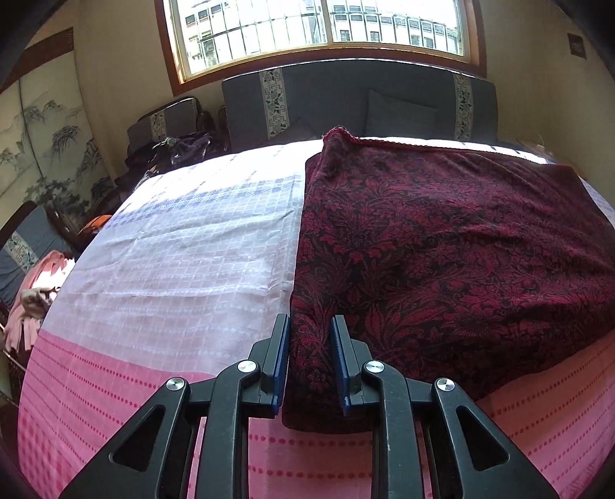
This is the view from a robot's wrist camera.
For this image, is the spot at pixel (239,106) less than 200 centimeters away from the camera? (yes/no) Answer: yes
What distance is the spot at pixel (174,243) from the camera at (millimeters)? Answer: 255 millimeters
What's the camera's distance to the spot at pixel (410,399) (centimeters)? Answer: 5.9 centimeters
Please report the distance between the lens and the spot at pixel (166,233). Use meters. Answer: 0.276 meters
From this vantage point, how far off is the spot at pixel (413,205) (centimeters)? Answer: 15.6 centimeters
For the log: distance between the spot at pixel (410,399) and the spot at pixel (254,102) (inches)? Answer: 51.6 inches
